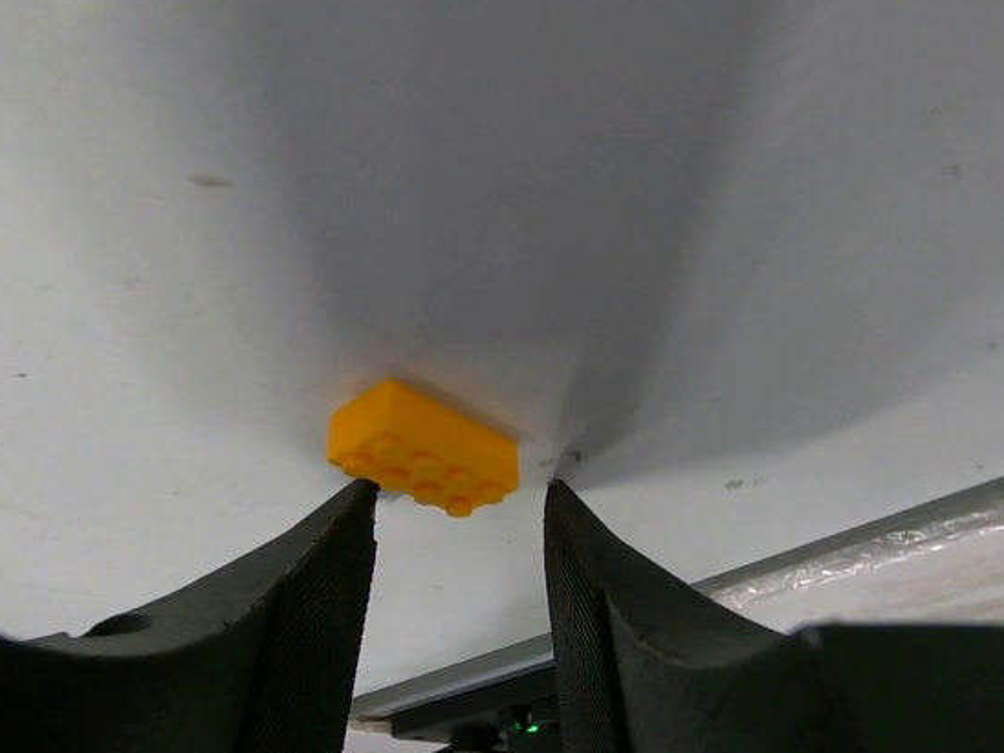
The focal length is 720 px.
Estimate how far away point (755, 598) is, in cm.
20.8
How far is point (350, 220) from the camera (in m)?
0.09
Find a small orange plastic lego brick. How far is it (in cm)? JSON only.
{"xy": [396, 436], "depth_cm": 11.6}
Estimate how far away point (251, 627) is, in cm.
7.4
